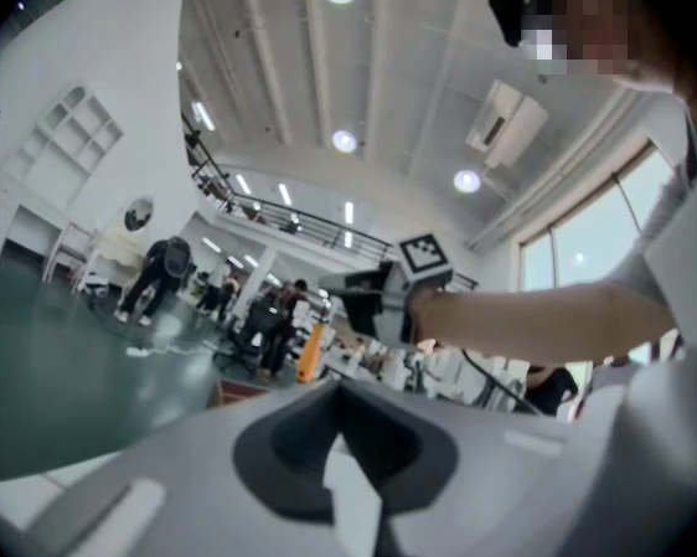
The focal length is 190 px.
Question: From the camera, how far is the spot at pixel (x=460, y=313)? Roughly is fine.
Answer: Looks like 20 cm.

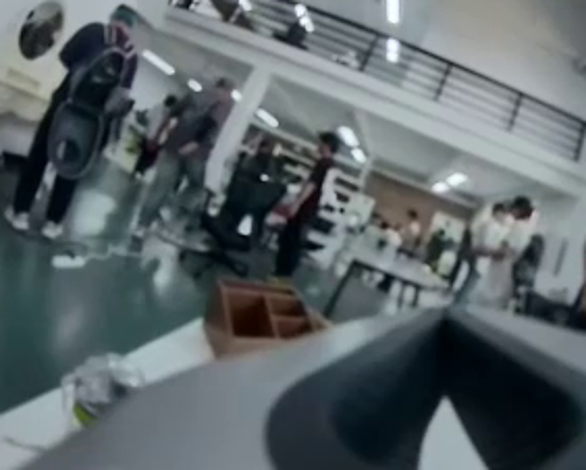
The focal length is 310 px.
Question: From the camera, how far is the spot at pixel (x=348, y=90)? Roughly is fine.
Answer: Looks like 389 cm.

